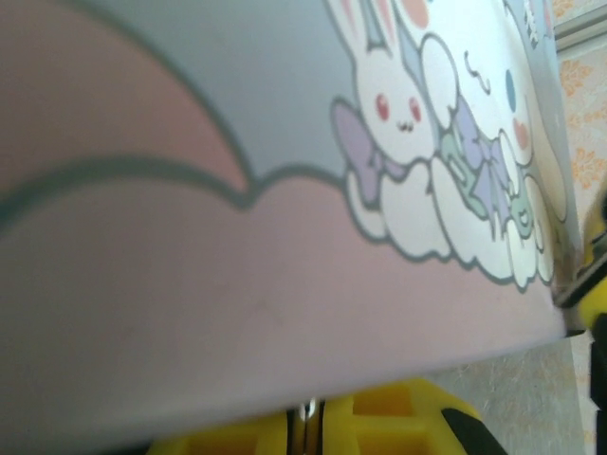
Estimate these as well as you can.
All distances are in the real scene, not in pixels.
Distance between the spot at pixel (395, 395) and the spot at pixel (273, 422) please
2.3 cm
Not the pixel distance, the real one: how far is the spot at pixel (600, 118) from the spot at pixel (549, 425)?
42.8 cm
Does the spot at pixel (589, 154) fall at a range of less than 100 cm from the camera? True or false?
true
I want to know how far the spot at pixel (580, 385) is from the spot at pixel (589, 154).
31.1 cm
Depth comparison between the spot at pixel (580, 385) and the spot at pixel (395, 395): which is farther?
the spot at pixel (580, 385)
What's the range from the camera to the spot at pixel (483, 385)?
23.2 cm
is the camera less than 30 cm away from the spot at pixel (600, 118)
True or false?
false
